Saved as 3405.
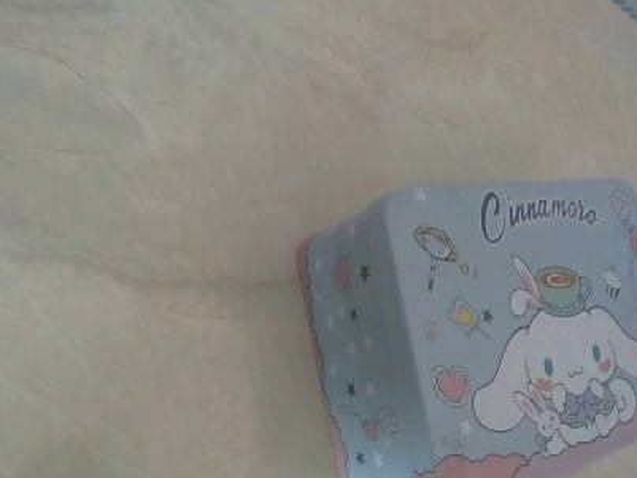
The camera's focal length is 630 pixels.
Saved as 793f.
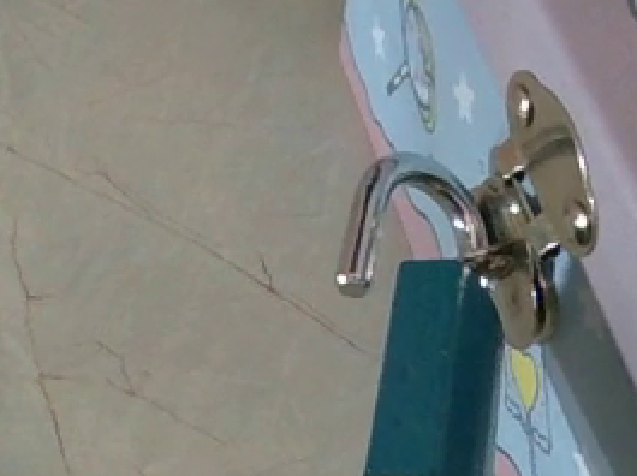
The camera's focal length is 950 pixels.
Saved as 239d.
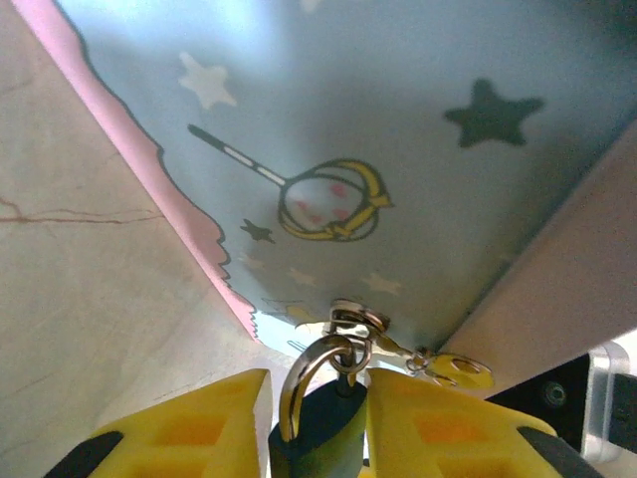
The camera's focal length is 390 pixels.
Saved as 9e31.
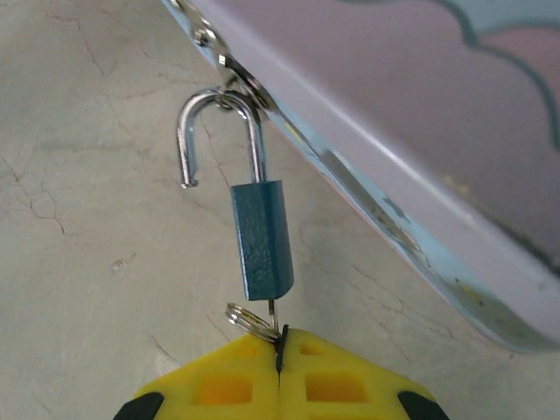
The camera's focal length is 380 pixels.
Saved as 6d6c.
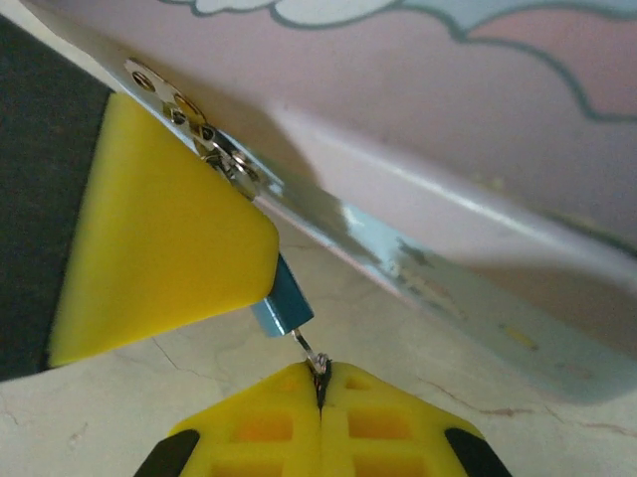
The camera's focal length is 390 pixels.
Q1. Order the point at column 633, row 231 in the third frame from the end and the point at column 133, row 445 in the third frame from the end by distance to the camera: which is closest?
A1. the point at column 633, row 231 in the third frame from the end

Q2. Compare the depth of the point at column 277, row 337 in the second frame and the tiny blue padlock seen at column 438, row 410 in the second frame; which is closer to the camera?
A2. the tiny blue padlock seen at column 438, row 410 in the second frame

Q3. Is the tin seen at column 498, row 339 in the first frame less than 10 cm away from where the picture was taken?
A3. no

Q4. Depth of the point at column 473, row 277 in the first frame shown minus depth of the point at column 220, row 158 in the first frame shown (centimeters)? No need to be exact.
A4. -4 cm

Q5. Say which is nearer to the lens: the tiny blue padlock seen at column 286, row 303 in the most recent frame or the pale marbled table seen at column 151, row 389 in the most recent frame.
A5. the tiny blue padlock

